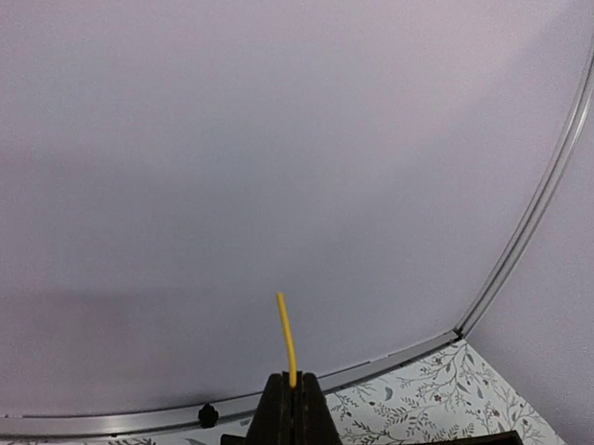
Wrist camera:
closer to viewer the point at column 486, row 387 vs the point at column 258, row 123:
point at column 258, row 123
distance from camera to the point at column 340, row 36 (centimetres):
19.0
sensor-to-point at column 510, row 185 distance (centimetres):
42.6
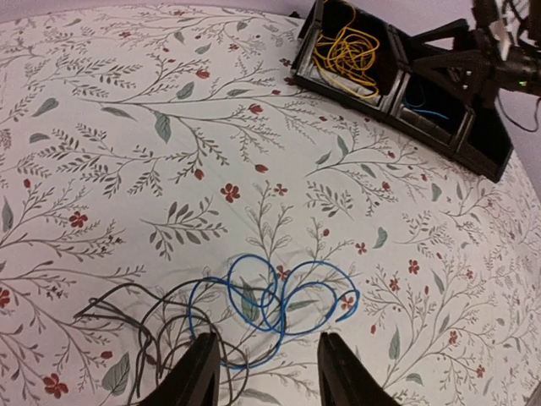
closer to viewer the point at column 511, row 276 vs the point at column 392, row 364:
point at column 392, row 364
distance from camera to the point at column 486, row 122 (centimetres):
38.9
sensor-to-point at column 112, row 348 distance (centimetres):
15.9
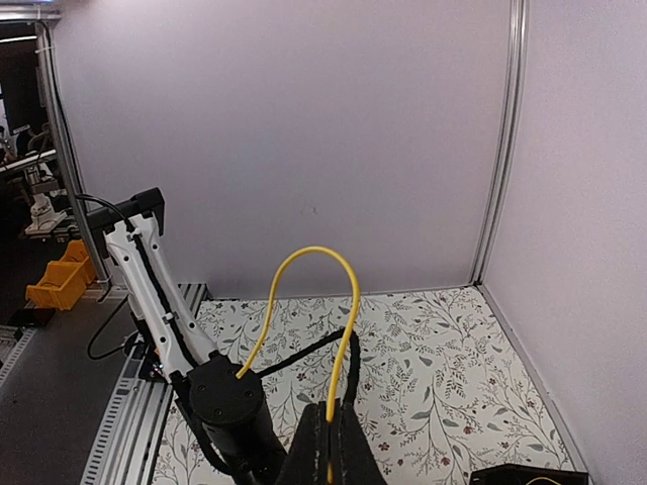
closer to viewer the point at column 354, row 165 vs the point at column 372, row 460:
point at column 372, row 460
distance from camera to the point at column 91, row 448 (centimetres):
43.8
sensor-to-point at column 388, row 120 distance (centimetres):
68.2
